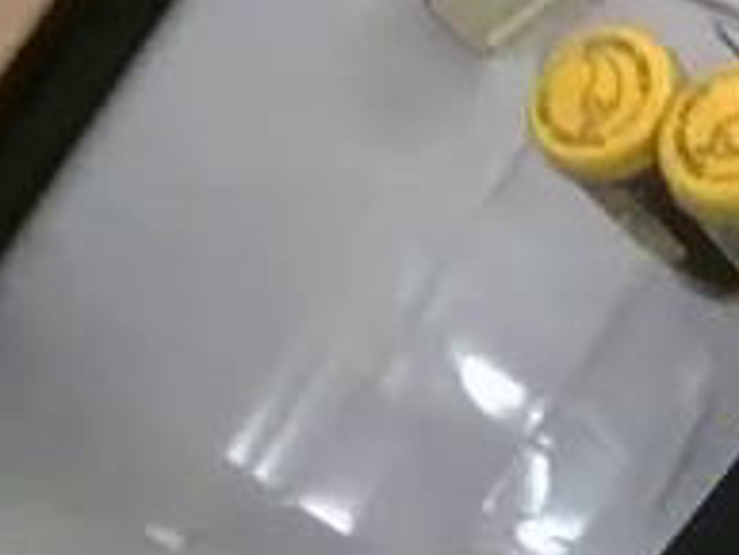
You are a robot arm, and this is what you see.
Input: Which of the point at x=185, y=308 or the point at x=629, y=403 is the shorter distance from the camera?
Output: The point at x=629, y=403
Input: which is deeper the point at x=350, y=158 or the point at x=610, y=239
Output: The point at x=350, y=158
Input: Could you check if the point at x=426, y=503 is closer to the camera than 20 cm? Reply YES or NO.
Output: NO
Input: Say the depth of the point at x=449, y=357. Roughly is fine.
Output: 51 cm
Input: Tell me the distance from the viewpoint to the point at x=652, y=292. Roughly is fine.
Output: 46 cm
